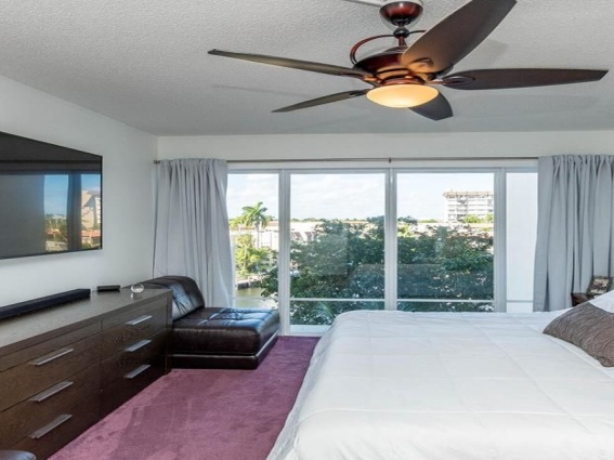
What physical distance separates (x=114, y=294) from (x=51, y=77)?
174cm

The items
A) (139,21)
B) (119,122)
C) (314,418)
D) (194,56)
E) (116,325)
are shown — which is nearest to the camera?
(314,418)

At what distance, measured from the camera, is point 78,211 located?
139 inches

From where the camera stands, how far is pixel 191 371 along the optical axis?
384cm

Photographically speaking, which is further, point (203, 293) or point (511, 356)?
point (203, 293)

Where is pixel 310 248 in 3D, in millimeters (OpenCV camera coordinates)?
(62, 208, 4840)

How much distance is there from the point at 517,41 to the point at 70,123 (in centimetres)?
343

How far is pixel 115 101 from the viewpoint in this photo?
11.5 ft

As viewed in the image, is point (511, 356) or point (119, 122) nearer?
point (511, 356)

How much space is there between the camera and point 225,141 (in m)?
4.84

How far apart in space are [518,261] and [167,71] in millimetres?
3922

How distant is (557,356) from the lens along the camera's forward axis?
86.7 inches

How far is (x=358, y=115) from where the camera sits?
148 inches

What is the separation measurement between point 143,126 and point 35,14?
7.90ft

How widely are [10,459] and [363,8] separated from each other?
7.89 ft

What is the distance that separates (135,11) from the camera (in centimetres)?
197

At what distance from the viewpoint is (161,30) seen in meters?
2.17

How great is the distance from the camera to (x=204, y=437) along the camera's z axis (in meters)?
2.70

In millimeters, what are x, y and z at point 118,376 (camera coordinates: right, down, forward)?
(-1320, 1037, 3141)

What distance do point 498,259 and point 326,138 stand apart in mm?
2357

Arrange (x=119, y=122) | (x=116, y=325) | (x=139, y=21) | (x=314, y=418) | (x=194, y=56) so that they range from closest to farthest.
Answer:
(x=314, y=418)
(x=139, y=21)
(x=194, y=56)
(x=116, y=325)
(x=119, y=122)

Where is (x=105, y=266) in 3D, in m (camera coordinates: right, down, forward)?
(-1.86, 0.34, 4.12)

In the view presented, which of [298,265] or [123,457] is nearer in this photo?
[123,457]
